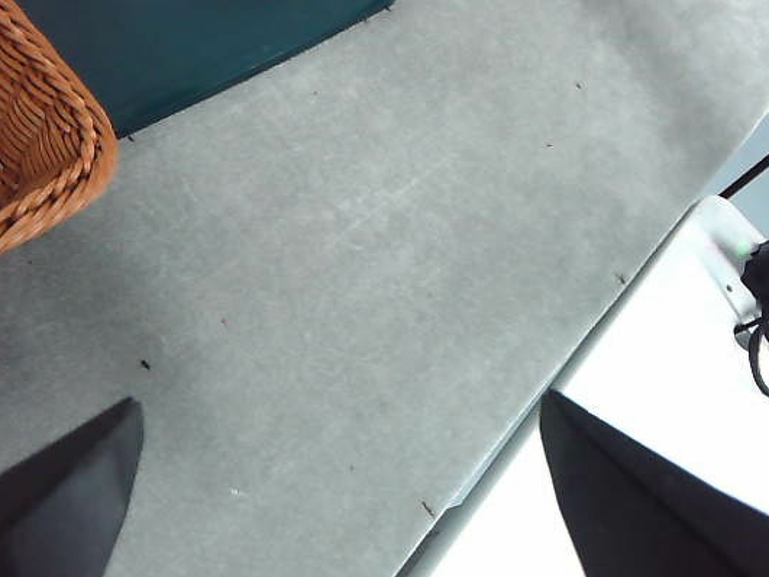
Operator: Before grasping the wicker basket located at 3,145, does the gripper need to go left?
A: Yes B: No
Robot: A
Operator: From what the wrist cam shows, up or down to be dead-on the wicker basket located at 3,145?
A: down B: up
Robot: B
Operator: Starting from the current fingertip position, how should the arm move in the gripper frame to reach the dark tray located at 167,3?
A: left: 10.5 cm, up: 7.3 cm, forward: 31.0 cm B: right: 10.5 cm, up: 7.3 cm, forward: 31.0 cm C: right: 10.5 cm, down: 7.3 cm, forward: 31.0 cm D: left: 10.5 cm, down: 7.3 cm, forward: 31.0 cm
Robot: A
Operator: Tell me how far into the scene the wicker basket located at 3,145 sits, measured from the camera.
A: 30.1 cm B: 15.4 cm
Robot: A
